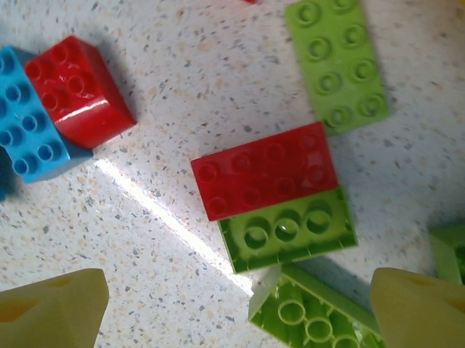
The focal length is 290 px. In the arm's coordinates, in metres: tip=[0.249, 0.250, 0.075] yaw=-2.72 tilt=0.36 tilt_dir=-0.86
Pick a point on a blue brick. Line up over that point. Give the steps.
Blue brick: at (25, 116)
Where the gripper would land: (248, 232)
Gap right in the picture ~ -0.109 m
Gap up in the picture ~ 0.061 m
Picture right, in the arm's axes = (cos(yaw), sin(yaw)) = (cos(-2.72), sin(-2.72)) = (-0.912, -0.409)
Picture up, in the arm's axes = (-sin(yaw), cos(yaw)) = (0.409, -0.912)
Move = gap right * picture right + gap up * picture up = -0.109 * (-0.912, -0.409) + 0.061 * (0.409, -0.912) = (0.124, -0.011) m
New position = tip + move = (0.249, 0.250) + (0.124, -0.011) = (0.373, 0.239) m
Distance to move = sqrt(0.124**2 + (-0.011)**2) = 0.124 m
Lined up to begin with (within 0.02 m)? 0.124 >= 0.02, so no
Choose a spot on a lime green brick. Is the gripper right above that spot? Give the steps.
Lime green brick: at (287, 228)
Where the gripper would land: (248, 232)
Gap right in the picture ~ 0.020 m
Gap up in the picture ~ 0.002 m
Picture right, in the arm's axes = (cos(yaw), sin(yaw)) = (cos(-2.72), sin(-2.72)) = (-0.912, -0.409)
Picture up, in the arm's axes = (-sin(yaw), cos(yaw)) = (0.409, -0.912)
Move = gap right * picture right + gap up * picture up = 0.020 * (-0.912, -0.409) + 0.002 * (0.409, -0.912) = (-0.017, -0.010) m
New position = tip + move = (0.249, 0.250) + (-0.017, -0.010) = (0.232, 0.240) m
Distance to move = sqrt((-0.017)**2 + (-0.010)**2) = 0.01972 m
Lined up (within 0.02 m)? 0.01972 < 0.02, so yes
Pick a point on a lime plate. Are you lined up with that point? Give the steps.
Lime plate: at (334, 65)
Where the gripper would land: (248, 232)
Gap right in the picture ~ 0.040 m
Gap up in the picture ~ 0.082 m
Picture right, in the arm's axes = (cos(yaw), sin(yaw)) = (cos(-2.72), sin(-2.72)) = (-0.912, -0.409)
Picture up, in the arm's axes = (-sin(yaw), cos(yaw)) = (0.409, -0.912)
Move = gap right * picture right + gap up * picture up = 0.040 * (-0.912, -0.409) + 0.082 * (0.409, -0.912) = (-0.003, -0.091) m
New position = tip + move = (0.249, 0.250) + (-0.003, -0.091) = (0.246, 0.159) m
Distance to move = sqrt((-0.003)**2 + (-0.091)**2) = 0.091 m
Lined up (within 0.02 m)? 0.091 >= 0.02, so no
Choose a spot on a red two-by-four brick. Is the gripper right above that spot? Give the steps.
Red two-by-four brick: at (265, 170)
Where the gripper would land: (248, 232)
Gap right in the picture ~ 0.008 m
Gap up in the picture ~ 0.033 m
Picture right, in the arm's axes = (cos(yaw), sin(yaw)) = (cos(-2.72), sin(-2.72)) = (-0.912, -0.409)
Picture up, in the arm's axes = (-sin(yaw), cos(yaw)) = (0.409, -0.912)
Move = gap right * picture right + gap up * picture up = 0.008 * (-0.912, -0.409) + 0.033 * (0.409, -0.912) = (0.006, -0.033) m
New position = tip + move = (0.249, 0.250) + (0.006, -0.033) = (0.255, 0.217) m
Distance to move = sqrt(0.006**2 + (-0.033)**2) = 0.034 m
Lined up (within 0.02 m)? 0.034 >= 0.02, so no
